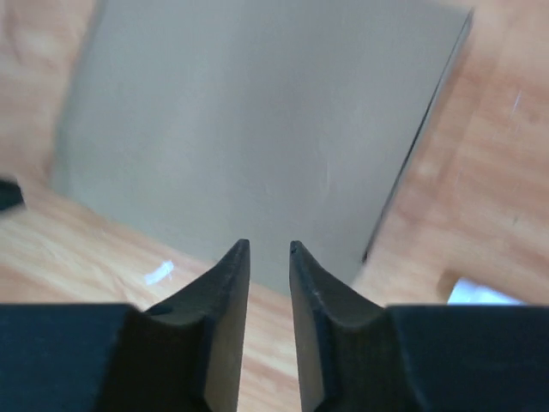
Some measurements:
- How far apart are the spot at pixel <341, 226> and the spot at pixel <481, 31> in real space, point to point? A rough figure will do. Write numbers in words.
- twenty centimetres
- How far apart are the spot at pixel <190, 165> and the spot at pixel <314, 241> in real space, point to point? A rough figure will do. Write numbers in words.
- fourteen centimetres
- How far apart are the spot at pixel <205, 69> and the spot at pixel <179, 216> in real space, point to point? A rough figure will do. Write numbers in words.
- fourteen centimetres
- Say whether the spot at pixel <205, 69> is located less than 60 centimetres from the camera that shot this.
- yes
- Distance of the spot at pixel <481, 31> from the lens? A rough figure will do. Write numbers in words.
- twenty-seven centimetres
